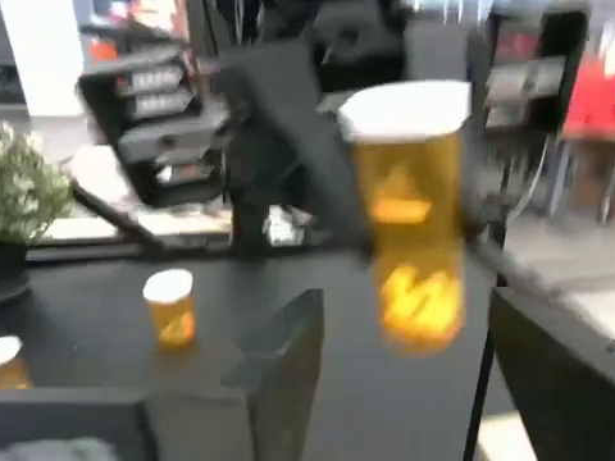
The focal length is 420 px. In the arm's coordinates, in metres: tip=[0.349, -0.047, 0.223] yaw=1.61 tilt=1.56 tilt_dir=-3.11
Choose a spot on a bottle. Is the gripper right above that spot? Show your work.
Bottle: at (405, 218)
Where the gripper would land: (405, 303)
Gap right in the picture ≈ -0.003 m
Gap up in the picture ≈ -0.011 m, after correcting for the viewing angle (in raw pixels, the point is above the landing spot)
Picture right, in the arm's axes = (cos(yaw), sin(yaw)) = (cos(1.61), sin(1.61)) = (-0.039, 0.999)
Picture up, in the arm's axes = (-sin(yaw), cos(yaw)) = (-0.999, -0.039)
Move = gap right × picture right + gap up × picture up = -0.003 × (-0.039, 0.999) + (-0.011) × (-0.999, -0.039) = (0.011, -0.003) m
Goal = tip + move = (0.349, -0.047) + (0.011, -0.003) = (0.360, -0.050) m
Length of the move = √(0.011² + (-0.003)²) = 0.011 m
Lined up (within 0.02 m)? 0.011 < 0.02, so yes
